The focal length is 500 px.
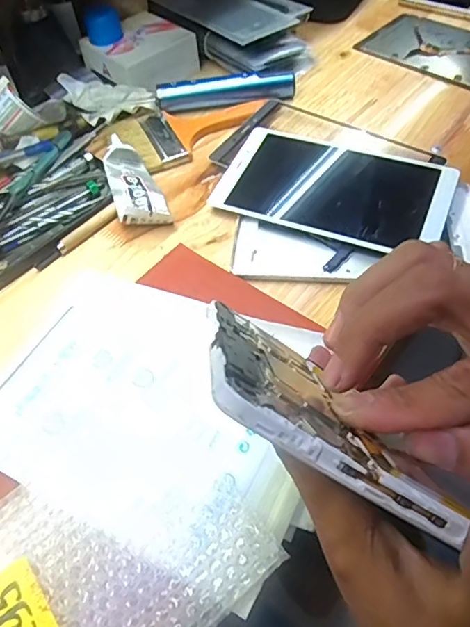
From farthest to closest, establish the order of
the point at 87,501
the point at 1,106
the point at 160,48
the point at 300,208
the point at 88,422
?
the point at 160,48, the point at 1,106, the point at 300,208, the point at 88,422, the point at 87,501

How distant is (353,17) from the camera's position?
2.196 ft

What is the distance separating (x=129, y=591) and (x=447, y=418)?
20.0 centimetres

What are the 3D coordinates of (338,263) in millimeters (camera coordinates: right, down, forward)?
(87, -42, 420)

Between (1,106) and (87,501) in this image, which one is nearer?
(87,501)

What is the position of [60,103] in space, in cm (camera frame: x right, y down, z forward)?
(-18.7, -22.5, 53.6)

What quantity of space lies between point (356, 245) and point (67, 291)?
245mm

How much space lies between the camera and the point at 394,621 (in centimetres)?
16.8

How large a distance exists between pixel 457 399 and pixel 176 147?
1.370 ft

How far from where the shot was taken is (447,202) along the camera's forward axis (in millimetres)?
449

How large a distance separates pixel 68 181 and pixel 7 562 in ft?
1.102

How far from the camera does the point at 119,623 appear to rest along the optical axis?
26.3 cm

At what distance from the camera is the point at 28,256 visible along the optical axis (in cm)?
43.7

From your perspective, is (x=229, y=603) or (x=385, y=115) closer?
(x=229, y=603)

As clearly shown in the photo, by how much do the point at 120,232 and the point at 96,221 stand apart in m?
0.024

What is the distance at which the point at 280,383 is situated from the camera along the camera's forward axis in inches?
6.45

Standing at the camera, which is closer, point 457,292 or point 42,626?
point 457,292

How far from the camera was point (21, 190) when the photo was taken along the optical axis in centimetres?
45.5

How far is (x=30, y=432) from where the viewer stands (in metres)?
0.332

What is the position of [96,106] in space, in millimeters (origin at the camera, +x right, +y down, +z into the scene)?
(-151, -227, 548)

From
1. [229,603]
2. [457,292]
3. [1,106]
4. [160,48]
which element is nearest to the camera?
[457,292]

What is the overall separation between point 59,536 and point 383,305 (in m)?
0.231

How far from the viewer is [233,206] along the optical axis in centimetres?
45.7
